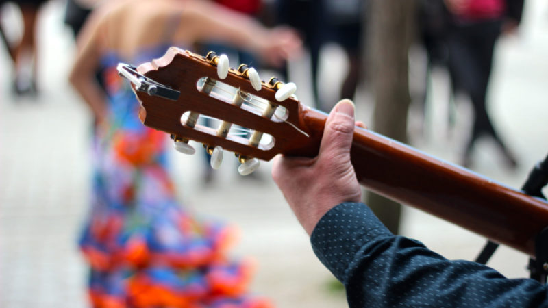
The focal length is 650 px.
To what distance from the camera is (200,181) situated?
5.01 m

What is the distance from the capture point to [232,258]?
8.94 ft

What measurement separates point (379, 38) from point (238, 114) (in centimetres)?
208

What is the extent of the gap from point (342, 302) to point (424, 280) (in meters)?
2.21

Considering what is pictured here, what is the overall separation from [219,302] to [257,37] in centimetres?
116

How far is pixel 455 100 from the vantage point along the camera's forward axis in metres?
6.38

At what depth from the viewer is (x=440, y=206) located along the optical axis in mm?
1268

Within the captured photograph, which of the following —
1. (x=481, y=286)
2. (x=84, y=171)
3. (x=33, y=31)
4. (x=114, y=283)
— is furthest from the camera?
(x=33, y=31)

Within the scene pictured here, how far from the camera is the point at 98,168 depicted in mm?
2736

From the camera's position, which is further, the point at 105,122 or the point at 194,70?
the point at 105,122

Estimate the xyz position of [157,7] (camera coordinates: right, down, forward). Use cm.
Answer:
(-49, -61, 272)

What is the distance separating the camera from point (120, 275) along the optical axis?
2447 millimetres

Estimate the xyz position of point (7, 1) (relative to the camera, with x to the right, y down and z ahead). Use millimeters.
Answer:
(-3123, -1789, 7602)

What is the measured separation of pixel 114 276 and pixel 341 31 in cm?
426

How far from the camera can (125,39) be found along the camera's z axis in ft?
9.01

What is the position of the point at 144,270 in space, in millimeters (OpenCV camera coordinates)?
(-487, 436, 2432)

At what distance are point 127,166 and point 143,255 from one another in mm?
387

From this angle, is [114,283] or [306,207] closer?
[306,207]

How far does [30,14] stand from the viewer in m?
7.44

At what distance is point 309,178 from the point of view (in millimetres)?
1135

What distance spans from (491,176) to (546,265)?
391 centimetres

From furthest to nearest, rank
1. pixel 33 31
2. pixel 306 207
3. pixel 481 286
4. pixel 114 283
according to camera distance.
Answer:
pixel 33 31 → pixel 114 283 → pixel 306 207 → pixel 481 286
